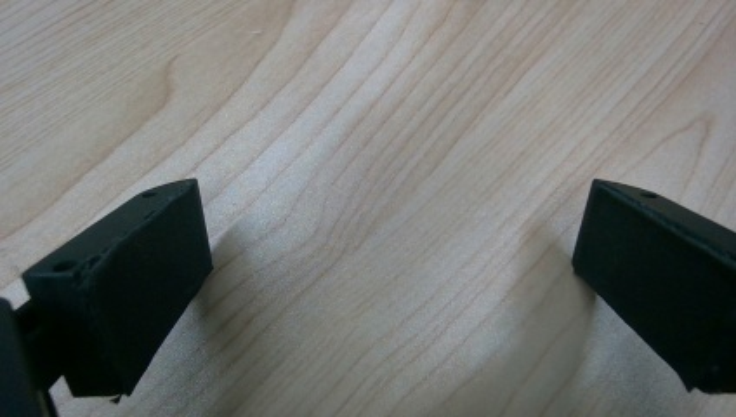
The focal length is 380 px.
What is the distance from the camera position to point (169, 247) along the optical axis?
67 millimetres

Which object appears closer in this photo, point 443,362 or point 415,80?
point 443,362

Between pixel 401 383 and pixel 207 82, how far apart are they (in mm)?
102

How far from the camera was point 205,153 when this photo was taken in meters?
0.107

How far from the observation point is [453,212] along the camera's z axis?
101 millimetres

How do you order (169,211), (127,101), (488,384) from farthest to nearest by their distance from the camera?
(127,101)
(488,384)
(169,211)

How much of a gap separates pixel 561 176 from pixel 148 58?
5.13 inches

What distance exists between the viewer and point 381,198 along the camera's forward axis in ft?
0.335

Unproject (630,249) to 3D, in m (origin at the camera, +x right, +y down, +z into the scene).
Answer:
(0.049, 0.007, 0.069)

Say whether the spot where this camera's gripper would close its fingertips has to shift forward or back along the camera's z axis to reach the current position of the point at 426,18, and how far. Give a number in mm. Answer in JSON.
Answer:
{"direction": "forward", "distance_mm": 18}

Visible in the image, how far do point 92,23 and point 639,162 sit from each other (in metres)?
0.176

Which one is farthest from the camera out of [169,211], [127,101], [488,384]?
[127,101]

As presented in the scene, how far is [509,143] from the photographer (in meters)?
0.109

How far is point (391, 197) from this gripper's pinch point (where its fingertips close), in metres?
0.006

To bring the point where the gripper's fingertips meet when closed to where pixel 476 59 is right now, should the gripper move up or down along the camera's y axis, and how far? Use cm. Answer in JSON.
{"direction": "up", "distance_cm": 4.3}

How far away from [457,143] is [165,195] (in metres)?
0.076

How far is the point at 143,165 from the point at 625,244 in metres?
0.118

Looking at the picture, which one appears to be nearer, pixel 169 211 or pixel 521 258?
pixel 169 211

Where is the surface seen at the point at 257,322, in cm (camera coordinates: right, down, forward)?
(-2.7, 2.7, 9.1)

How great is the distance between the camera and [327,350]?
0.089 meters

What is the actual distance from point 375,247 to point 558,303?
4.8 centimetres

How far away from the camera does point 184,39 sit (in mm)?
121

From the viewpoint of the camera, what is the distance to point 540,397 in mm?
87

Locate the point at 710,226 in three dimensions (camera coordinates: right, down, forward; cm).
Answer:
(5.6, 0.3, 6.1)

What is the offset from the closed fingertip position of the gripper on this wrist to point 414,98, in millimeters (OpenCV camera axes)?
(9, -29, 6)

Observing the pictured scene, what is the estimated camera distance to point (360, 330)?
0.297 ft

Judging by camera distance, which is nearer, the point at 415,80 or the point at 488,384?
the point at 488,384
